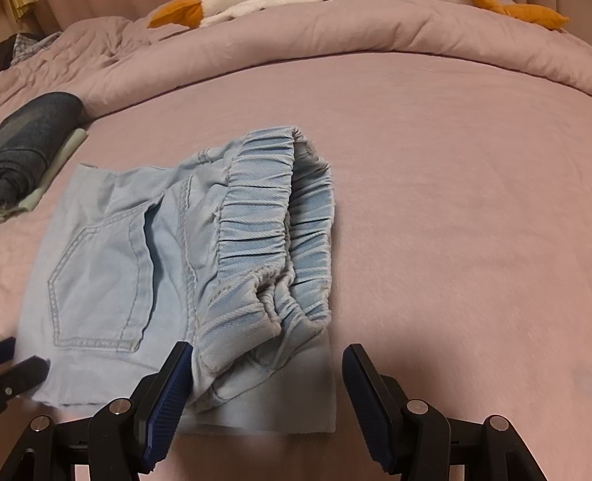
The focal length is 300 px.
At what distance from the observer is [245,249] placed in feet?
0.387

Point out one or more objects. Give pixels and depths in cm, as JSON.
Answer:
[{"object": "rolled duvet", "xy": [370, 40], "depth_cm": 35.1}]

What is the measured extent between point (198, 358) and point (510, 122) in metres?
0.317

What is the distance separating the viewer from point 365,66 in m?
0.326

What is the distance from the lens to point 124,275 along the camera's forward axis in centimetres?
15.5

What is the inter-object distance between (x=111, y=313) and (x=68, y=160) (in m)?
0.378

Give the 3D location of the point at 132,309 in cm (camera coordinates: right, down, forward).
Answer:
(-8.9, 3.6, 14.3)

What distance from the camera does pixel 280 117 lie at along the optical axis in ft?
0.907

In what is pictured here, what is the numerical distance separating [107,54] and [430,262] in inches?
32.54

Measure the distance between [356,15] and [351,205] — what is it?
34.8cm

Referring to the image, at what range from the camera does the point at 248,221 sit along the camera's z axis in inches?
4.84

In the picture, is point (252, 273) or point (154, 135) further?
point (154, 135)

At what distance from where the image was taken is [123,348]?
130 millimetres

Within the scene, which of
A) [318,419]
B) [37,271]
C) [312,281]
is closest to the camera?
[318,419]

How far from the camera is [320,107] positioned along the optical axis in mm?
274

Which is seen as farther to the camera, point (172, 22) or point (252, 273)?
point (172, 22)

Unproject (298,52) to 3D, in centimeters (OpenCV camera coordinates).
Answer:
(0.8, -27.4, 37.4)

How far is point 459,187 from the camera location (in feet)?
0.589
